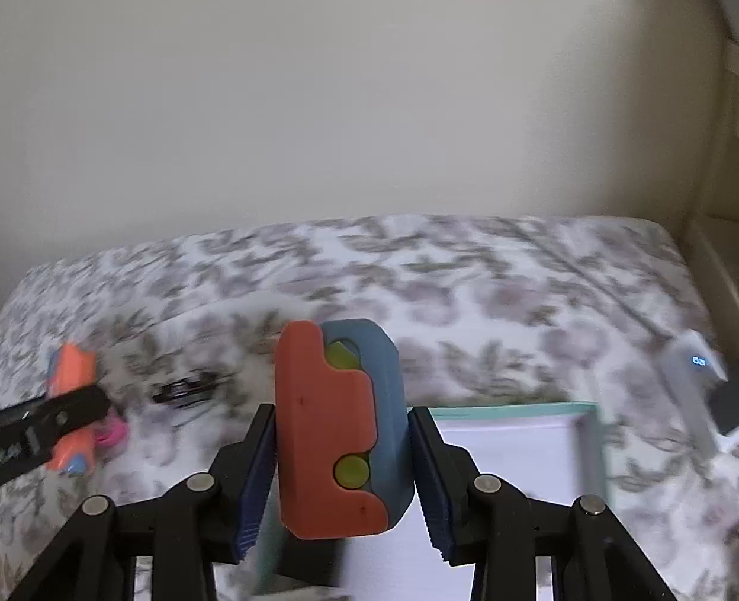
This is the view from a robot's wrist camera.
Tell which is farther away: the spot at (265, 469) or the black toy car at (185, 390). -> black toy car at (185, 390)
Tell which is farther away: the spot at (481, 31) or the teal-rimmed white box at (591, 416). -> spot at (481, 31)
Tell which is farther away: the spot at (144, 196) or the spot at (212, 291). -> spot at (144, 196)
